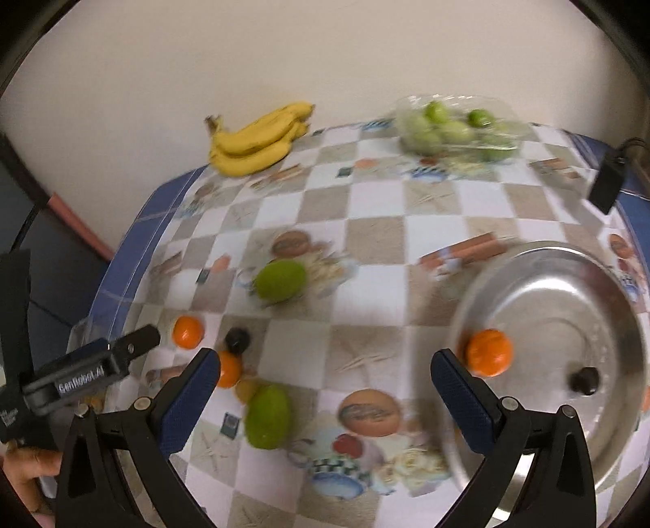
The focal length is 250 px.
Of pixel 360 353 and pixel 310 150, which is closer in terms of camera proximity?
pixel 360 353

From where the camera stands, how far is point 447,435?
0.398ft

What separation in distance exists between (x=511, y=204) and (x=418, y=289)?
161 mm

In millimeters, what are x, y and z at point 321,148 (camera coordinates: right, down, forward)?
(-3, -221, 380)

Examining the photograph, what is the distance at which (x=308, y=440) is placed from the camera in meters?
0.174

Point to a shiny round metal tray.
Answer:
(569,293)

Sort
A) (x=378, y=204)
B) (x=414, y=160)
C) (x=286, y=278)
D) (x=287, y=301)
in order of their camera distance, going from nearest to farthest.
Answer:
(x=286, y=278)
(x=287, y=301)
(x=378, y=204)
(x=414, y=160)

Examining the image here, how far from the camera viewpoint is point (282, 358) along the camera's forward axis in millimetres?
221

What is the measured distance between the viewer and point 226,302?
0.904 ft

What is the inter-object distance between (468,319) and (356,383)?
10.1cm

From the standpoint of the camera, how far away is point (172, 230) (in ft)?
1.357

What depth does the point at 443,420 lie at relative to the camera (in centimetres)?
13.2

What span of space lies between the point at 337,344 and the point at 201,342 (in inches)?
6.43

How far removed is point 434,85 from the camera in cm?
29.5

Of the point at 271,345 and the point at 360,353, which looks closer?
the point at 360,353

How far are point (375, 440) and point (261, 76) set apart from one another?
54.9 cm

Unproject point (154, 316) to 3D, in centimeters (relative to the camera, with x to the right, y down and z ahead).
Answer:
(-25.7, 5.6, 31.2)

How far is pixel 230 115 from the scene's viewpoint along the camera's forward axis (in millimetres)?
410
